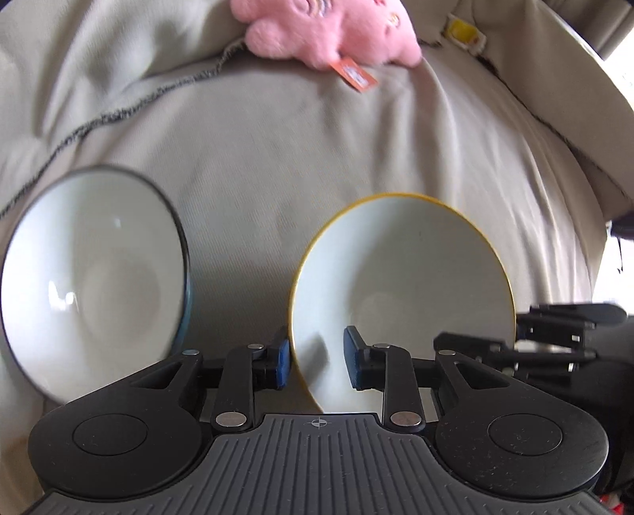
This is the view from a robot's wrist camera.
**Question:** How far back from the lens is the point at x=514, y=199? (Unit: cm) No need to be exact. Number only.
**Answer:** 30

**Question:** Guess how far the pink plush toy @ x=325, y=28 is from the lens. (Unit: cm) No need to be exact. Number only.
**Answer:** 24

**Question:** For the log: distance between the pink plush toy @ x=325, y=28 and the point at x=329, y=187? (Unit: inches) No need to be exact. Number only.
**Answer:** 7

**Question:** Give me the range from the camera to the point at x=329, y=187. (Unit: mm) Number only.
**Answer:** 241

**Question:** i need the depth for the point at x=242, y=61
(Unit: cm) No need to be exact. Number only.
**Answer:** 27

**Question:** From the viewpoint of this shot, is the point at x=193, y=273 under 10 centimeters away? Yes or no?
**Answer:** No

